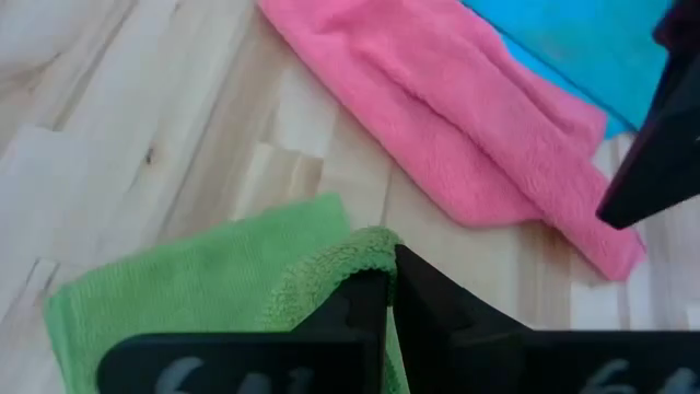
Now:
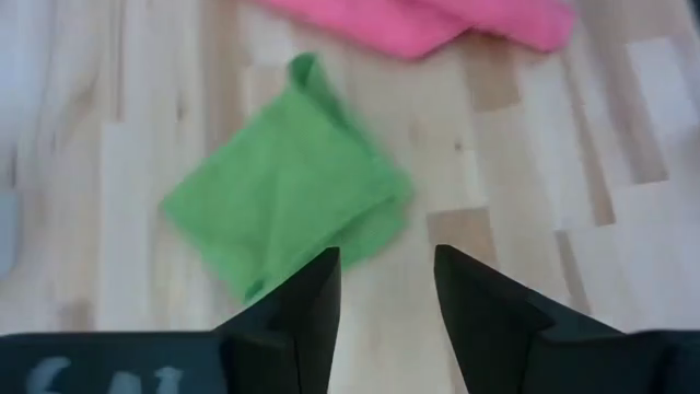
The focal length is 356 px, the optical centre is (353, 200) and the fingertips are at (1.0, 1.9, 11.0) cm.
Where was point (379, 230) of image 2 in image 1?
out of view
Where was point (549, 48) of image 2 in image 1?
[611, 278]
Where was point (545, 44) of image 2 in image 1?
[609, 273]
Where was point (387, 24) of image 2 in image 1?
[453, 175]
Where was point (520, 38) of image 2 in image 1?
[587, 255]
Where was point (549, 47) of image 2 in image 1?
[612, 277]
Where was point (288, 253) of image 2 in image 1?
out of view
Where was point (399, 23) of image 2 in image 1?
[466, 177]
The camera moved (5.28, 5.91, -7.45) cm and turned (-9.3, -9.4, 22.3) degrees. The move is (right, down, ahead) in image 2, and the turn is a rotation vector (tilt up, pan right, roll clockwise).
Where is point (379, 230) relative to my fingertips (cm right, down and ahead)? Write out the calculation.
Match in image 1: out of view, so can't triangulate
Depth by eye ≈ 26.4 cm
Right of the camera = (x − centre x) × depth / focal length = (379 − 353) × 26.4 / 356 = 1.9 cm
Down from the camera = (y − centre y) × depth / focal length = (230 − 200) × 26.4 / 356 = 2.2 cm
Offset = (right, down, depth) − fingertips = (1.9, 2.2, 26.4) − (1.0, 1.9, 11.0) = (0.9, 0.3, 15.4) cm
If I closed now, would that point be between the fingertips? no
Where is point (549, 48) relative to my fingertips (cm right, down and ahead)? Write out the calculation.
Match in image 1: (611, 278)
Lens distortion: small
Without the rotation = (611, 278) rotated by (9.3, 9.4, -22.3) degrees = (713, 96)
Disparity in x = 713 − 549 = 164 px
Pixels from centre = 713 − 353 = 360 px
Depth = (focal length × move right − pixels from centre × move ahead) / disparity = (356 × 5.28 − 360 × (-7.45)) / 164 = (1879.68 − (-2682)) / 164 = 4561.68 / 164 = 27.8 cm
Right of the camera ≈ 15.6 cm
Down from the camera ≈ -12.0 cm
Offset = (right, down, depth) − fingertips = (15.6, -12.0, 27.8) − (1.0, 1.9, 11.0) = (14.6, -13.9, 16.8) cm
If I closed now, would that point be between the fingertips? no
